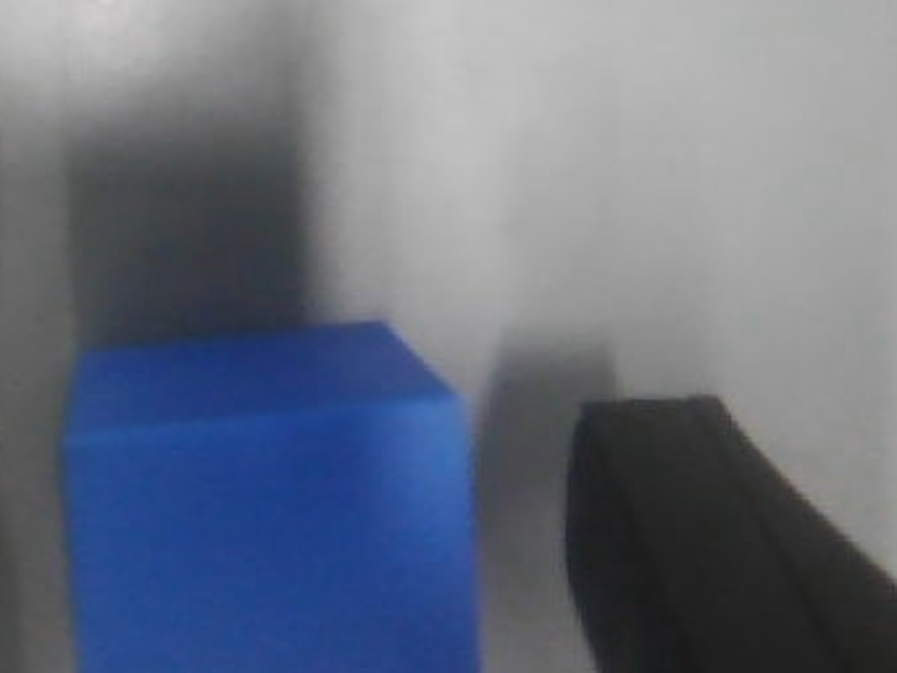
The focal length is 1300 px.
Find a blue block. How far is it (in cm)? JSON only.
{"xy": [272, 487], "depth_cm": 11.1}
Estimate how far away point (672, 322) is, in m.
0.142
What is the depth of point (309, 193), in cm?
13.7
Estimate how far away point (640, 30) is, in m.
0.139
